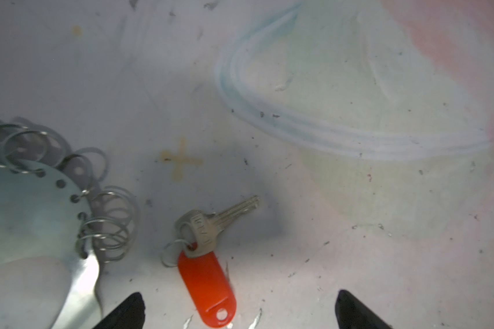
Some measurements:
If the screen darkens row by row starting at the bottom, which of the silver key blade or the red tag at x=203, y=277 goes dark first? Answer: The red tag.
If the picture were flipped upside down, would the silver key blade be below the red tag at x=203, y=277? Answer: Yes.
